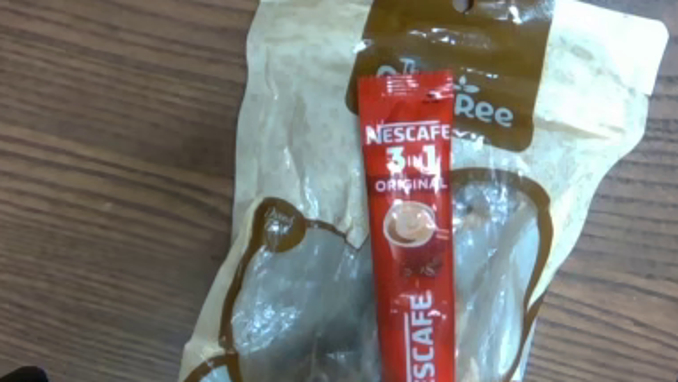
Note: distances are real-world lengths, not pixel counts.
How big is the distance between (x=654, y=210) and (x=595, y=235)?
0.084ft

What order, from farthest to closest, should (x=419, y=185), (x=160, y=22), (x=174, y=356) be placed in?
(x=174, y=356)
(x=160, y=22)
(x=419, y=185)

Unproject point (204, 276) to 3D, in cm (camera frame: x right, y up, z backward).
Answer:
(-5.8, -3.7, -25.0)

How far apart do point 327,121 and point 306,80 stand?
0.017 metres

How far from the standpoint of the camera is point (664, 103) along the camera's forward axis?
0.746ft

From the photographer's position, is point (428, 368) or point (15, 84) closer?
point (428, 368)

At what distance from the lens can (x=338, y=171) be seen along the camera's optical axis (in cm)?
21.3

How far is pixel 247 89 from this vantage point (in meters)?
0.227

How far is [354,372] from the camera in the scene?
0.727 feet

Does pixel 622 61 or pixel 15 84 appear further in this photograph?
pixel 15 84

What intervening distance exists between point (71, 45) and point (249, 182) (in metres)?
0.093

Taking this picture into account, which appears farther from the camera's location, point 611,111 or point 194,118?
point 194,118

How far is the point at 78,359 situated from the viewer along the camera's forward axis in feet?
0.853

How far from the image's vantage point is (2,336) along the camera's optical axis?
0.856 feet

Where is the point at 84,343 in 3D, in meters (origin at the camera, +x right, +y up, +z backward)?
(-0.114, -0.068, -0.259)

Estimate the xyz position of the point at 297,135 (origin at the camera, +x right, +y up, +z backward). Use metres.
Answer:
(-0.016, 0.021, -0.218)

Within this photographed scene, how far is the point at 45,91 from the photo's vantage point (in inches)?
9.56

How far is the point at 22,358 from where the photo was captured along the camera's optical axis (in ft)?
0.858

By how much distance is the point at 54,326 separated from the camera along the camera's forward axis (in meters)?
0.258

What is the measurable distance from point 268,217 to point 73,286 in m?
0.098

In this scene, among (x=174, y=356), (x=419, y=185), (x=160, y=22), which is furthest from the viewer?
(x=174, y=356)

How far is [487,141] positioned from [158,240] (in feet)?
0.468

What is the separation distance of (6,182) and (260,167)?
11.4 centimetres
